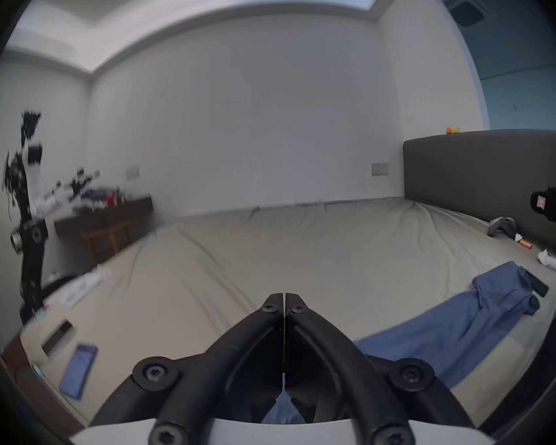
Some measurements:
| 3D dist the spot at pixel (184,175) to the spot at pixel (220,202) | 1.2 ft |
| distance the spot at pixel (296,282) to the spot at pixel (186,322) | 1.0 ft |
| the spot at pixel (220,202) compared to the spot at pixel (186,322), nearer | the spot at pixel (186,322) |
